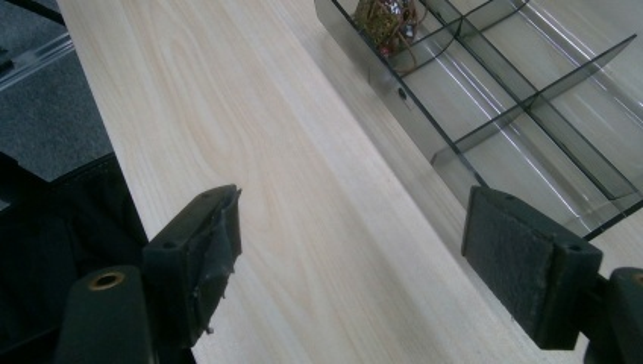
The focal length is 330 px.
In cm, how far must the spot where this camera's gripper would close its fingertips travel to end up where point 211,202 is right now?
4.6

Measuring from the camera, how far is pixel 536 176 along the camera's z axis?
0.564 ft

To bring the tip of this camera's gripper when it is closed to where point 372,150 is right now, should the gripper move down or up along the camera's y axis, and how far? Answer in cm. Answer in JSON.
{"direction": "up", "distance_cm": 2.4}

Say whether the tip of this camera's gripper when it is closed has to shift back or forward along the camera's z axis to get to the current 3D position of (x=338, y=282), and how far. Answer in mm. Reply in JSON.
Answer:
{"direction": "forward", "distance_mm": 56}

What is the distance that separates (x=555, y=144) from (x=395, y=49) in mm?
101

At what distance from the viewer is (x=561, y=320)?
6.8 cm

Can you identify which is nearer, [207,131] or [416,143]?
[416,143]

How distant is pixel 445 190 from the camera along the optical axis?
17.6cm

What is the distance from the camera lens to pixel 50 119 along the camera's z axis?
1.00 m

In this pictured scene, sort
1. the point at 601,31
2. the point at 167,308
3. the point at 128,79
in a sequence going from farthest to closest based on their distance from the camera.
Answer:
1. the point at 128,79
2. the point at 601,31
3. the point at 167,308

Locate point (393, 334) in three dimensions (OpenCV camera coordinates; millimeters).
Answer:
(35, 74, 159)

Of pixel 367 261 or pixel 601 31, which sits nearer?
pixel 367 261

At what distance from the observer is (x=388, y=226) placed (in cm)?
17.4

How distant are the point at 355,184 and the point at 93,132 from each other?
3.442 feet

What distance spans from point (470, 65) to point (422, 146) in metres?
0.07

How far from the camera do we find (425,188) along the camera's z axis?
0.18 meters

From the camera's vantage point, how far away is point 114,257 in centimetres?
28.5

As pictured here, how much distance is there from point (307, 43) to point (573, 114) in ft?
0.53

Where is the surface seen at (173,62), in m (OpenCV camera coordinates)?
(-0.102, -0.082, 0.227)

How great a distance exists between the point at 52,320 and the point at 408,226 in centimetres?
28.7

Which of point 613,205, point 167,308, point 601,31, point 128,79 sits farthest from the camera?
point 128,79

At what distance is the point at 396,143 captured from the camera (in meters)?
0.19

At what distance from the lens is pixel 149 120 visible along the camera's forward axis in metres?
0.21

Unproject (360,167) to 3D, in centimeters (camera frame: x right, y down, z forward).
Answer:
(2.2, -0.8, 18.6)

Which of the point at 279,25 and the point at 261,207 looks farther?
the point at 279,25

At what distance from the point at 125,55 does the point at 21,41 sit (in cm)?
129.0

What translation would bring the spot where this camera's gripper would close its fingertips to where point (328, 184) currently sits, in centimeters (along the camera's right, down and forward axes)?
(-0.5, -0.5, 7.3)
